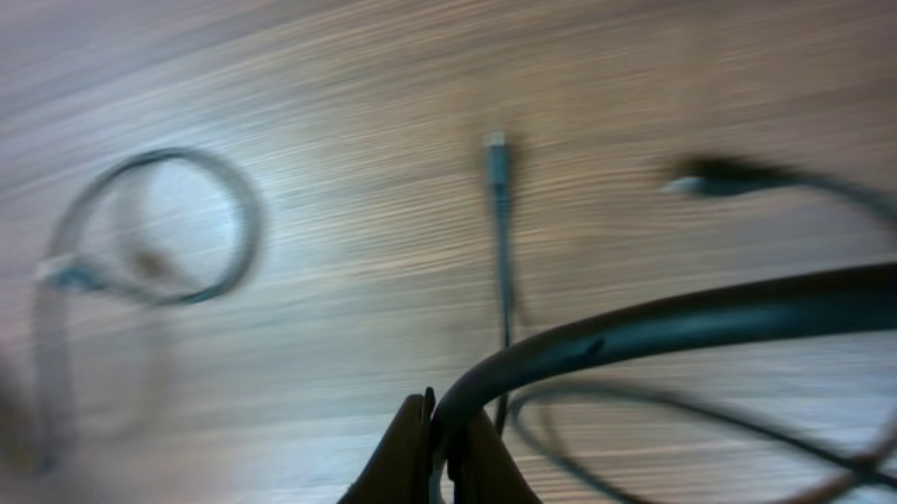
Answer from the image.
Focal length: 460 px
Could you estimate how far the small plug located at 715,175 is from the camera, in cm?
Roughly 22.5 cm.
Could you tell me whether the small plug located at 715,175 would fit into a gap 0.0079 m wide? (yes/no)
No.
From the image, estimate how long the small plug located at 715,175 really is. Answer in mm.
Roughly 52 mm.
